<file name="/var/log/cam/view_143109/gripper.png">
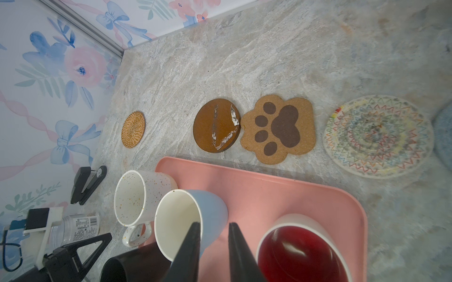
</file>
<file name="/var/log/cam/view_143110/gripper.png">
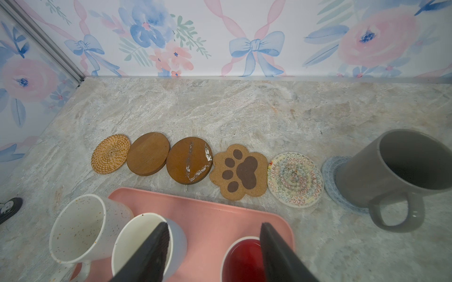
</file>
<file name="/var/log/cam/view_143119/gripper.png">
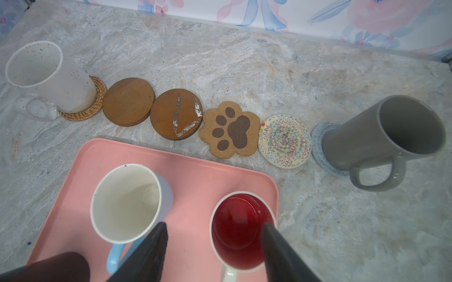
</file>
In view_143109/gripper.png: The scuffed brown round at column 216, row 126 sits 25.5 cm from the gripper's fingertips.
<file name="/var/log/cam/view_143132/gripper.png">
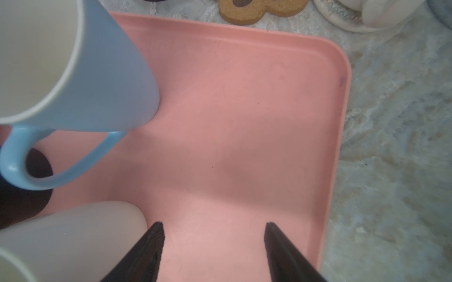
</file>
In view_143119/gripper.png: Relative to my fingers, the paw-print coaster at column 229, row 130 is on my right.
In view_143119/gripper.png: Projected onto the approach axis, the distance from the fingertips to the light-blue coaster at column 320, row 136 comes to 23.3 cm.
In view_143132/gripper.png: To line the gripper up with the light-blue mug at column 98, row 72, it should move 6.5 cm left and 8.0 cm up.
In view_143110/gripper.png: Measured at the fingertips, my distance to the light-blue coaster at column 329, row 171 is 32.0 cm.
